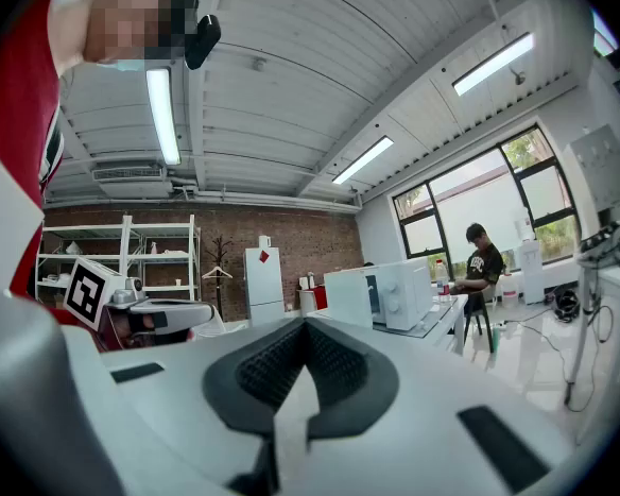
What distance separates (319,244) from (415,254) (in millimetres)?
2212

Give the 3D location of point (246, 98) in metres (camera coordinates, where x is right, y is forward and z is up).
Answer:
(-0.669, 1.243, 1.595)

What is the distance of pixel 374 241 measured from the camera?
393.1cm

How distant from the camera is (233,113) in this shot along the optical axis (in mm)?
1384

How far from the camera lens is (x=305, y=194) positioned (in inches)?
144.81

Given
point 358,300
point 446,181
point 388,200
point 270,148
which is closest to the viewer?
point 358,300

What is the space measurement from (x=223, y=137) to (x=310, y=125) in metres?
1.174

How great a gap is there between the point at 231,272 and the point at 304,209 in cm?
206.0

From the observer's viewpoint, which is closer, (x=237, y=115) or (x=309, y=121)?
(x=237, y=115)

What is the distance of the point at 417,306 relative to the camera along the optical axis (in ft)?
1.813

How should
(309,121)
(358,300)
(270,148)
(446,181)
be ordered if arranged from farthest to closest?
(446,181) → (270,148) → (309,121) → (358,300)

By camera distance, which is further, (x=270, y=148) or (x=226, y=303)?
(x=226, y=303)

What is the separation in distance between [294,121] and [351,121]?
30.17 inches

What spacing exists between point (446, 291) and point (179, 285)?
275.8 centimetres

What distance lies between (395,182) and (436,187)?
2.951 feet

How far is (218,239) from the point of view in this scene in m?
2.186

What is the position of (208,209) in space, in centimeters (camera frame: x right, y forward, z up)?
(-189.1, 263.5, 70.1)

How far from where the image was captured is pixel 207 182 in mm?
2530

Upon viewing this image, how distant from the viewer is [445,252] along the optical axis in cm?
267.4

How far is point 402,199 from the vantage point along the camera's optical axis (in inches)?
135.30

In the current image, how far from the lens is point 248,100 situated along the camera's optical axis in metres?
1.275

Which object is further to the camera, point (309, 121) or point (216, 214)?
point (216, 214)

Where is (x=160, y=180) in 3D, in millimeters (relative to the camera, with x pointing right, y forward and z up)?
(-2518, 1964, 1122)
